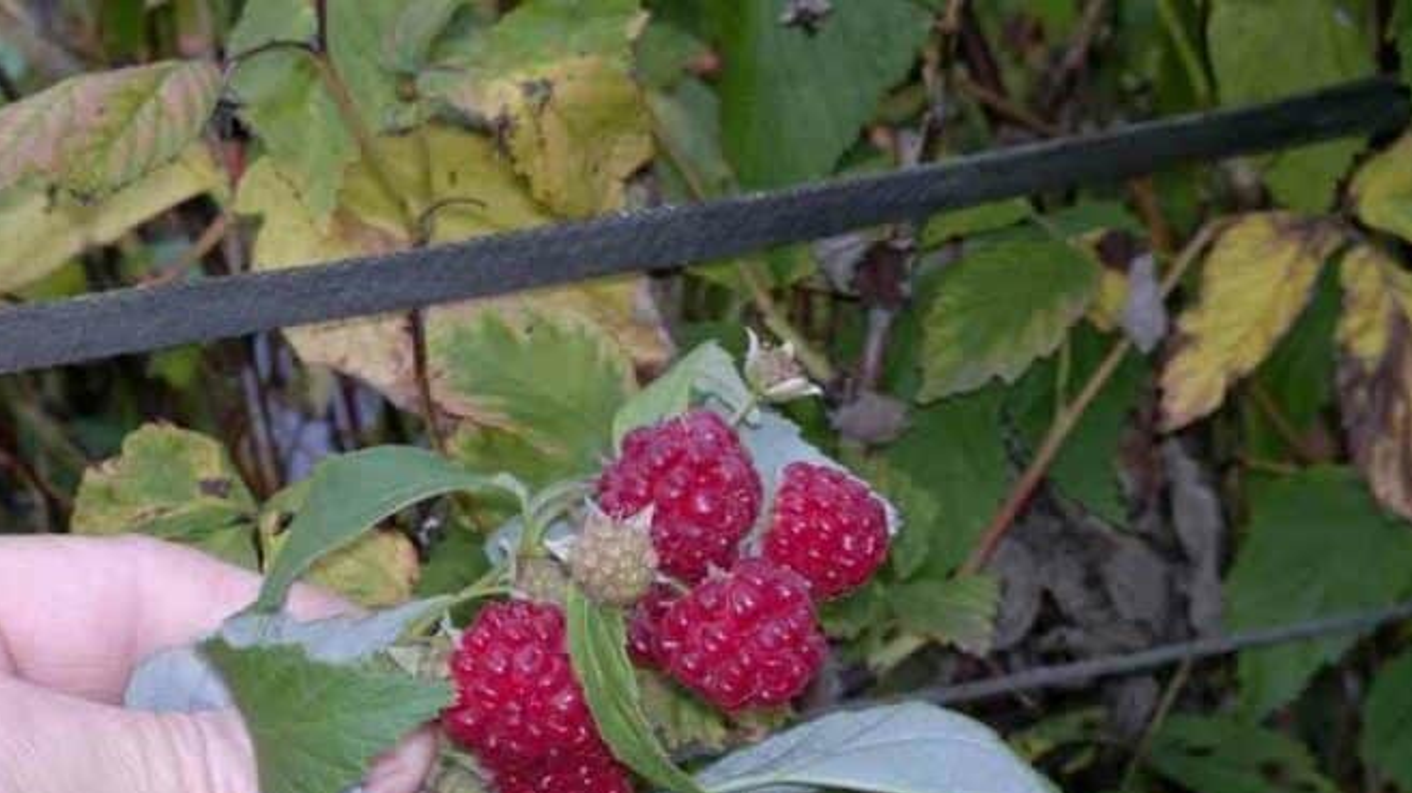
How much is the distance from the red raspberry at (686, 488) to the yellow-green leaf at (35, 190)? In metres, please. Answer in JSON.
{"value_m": 0.183}
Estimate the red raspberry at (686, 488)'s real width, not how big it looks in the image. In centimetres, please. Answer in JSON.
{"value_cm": 2.1}
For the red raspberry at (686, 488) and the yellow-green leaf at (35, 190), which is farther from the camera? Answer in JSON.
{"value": "yellow-green leaf"}
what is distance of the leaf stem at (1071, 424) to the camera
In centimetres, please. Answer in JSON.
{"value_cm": 73.2}
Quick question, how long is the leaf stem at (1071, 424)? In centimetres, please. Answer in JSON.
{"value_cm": 8.4}
